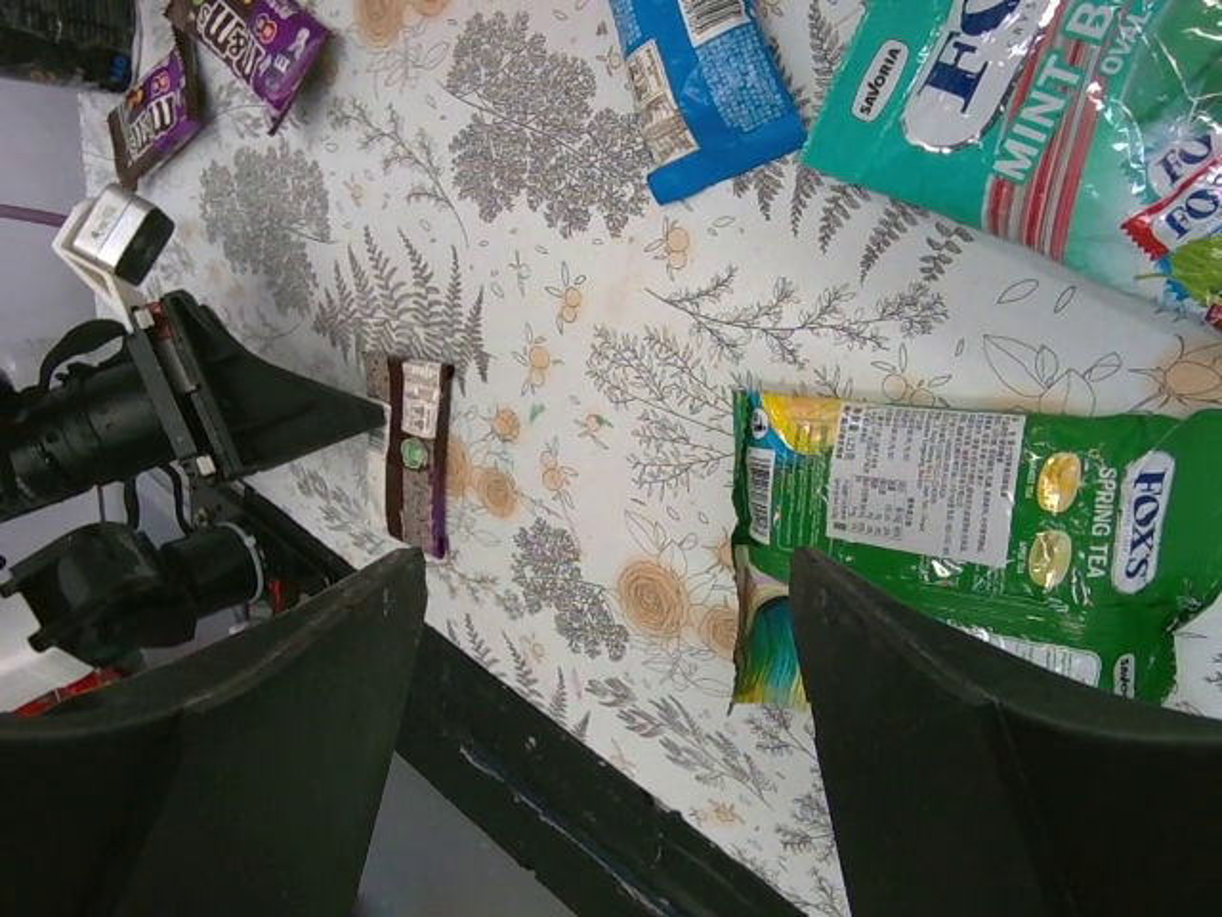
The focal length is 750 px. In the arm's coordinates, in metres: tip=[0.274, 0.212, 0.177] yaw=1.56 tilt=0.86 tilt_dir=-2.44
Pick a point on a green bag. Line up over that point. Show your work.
Green bag: at (1054, 535)
Spot straight below the gripper: (860, 437)
Gap right in the image ≈ 0.063 m
Gap up in the image ≈ -0.021 m
Image right, in the arm's axes = (cos(yaw), sin(yaw)) = (cos(1.56), sin(1.56)) = (0.011, 1.000)
Image up, in the arm's axes = (-sin(yaw), cos(yaw)) = (-1.000, 0.011)
Move = gap right × image right + gap up × image up = 0.063 × (0.011, 1.000) + (-0.021) × (-1.000, 0.011) = (0.022, 0.063) m
Target = tip + move = (0.274, 0.212) + (0.022, 0.063) = (0.296, 0.275) m
Distance to move = √(0.022² + 0.063²) = 0.067 m
Lined up before the move (within 0.02 m)? 0.067 ≥ 0.02, so no
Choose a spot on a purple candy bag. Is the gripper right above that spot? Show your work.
Purple candy bag: at (270, 42)
Spot straight below the gripper: (860, 437)
Gap right in the image ≈ -0.334 m
Gap up in the image ≈ 0.175 m
Image right, in the arm's axes = (cos(yaw), sin(yaw)) = (cos(1.56), sin(1.56)) = (0.011, 1.000)
Image up, in the arm's axes = (-sin(yaw), cos(yaw)) = (-1.000, 0.011)
Move = gap right × image right + gap up × image up = -0.334 × (0.011, 1.000) + 0.175 × (-1.000, 0.011) = (-0.179, -0.332) m
Target = tip + move = (0.274, 0.212) + (-0.179, -0.332) = (0.095, -0.120) m
Distance to move = √((-0.179)² + (-0.332)²) = 0.377 m
Lined up (within 0.02 m)? 0.377 ≥ 0.02, so no
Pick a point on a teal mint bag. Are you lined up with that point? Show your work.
Teal mint bag: at (1051, 123)
Spot straight below the gripper: (860, 437)
Gap right in the image ≈ 0.047 m
Gap up in the image ≈ 0.097 m
Image right, in the arm's axes = (cos(yaw), sin(yaw)) = (cos(1.56), sin(1.56)) = (0.011, 1.000)
Image up, in the arm's axes = (-sin(yaw), cos(yaw)) = (-1.000, 0.011)
Move = gap right × image right + gap up × image up = 0.047 × (0.011, 1.000) + 0.097 × (-1.000, 0.011) = (-0.096, 0.048) m
Target = tip + move = (0.274, 0.212) + (-0.096, 0.048) = (0.178, 0.260) m
Distance to move = √((-0.096)² + 0.048²) = 0.107 m
Lined up (within 0.02 m)? 0.107 ≥ 0.02, so no
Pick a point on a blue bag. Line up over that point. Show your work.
Blue bag: at (715, 104)
Spot straight below the gripper: (860, 437)
Gap right in the image ≈ -0.061 m
Gap up in the image ≈ 0.113 m
Image right, in the arm's axes = (cos(yaw), sin(yaw)) = (cos(1.56), sin(1.56)) = (0.011, 1.000)
Image up, in the arm's axes = (-sin(yaw), cos(yaw)) = (-1.000, 0.011)
Move = gap right × image right + gap up × image up = -0.061 × (0.011, 1.000) + 0.113 × (-1.000, 0.011) = (-0.114, -0.060) m
Target = tip + move = (0.274, 0.212) + (-0.114, -0.060) = (0.160, 0.152) m
Distance to move = √((-0.114)² + (-0.060)²) = 0.129 m
Lined up before the move (within 0.02 m)? 0.129 ≥ 0.02, so no
